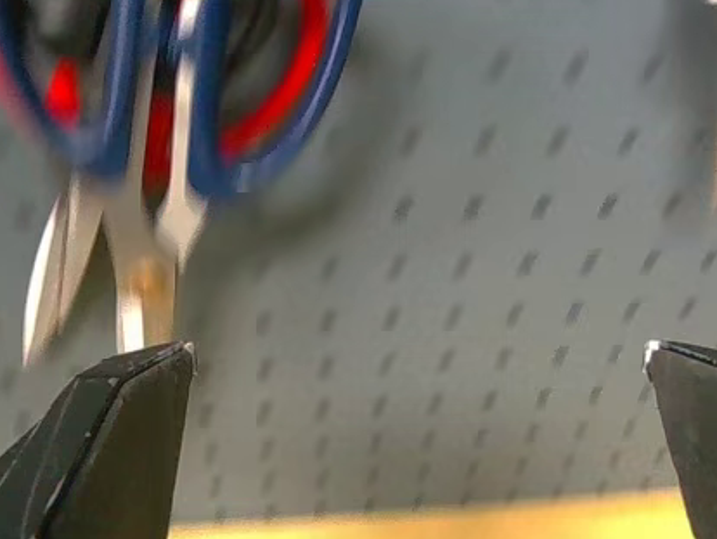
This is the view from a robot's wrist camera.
### Give me the range from the camera to the surface at x=390, y=90. Use centimeters.
19.9

### Check which of the surface at x=555, y=309 and the surface at x=290, y=52 is farther from the camera.
surface at x=555, y=309

### Give the depth of the surface at x=397, y=413 relative to the camera. Use centimeters.
28.3

### I'd like the distance from the camera to the surface at x=430, y=309. Use centimeters.
25.0

### How far would I have to move to get from the surface at x=201, y=172 to the surface at x=390, y=90 in a straight line in centimeters?
5.9

### I want to know how far the surface at x=587, y=350 is from the camera. Use centimeters.
27.0

### Does the gap between the lens and the surface at x=201, y=172 exceed 8 centimeters? (yes/no)
yes

### In the actual world, the surface at x=587, y=350 is how far from the surface at x=555, y=309 in centimeters?
2.9

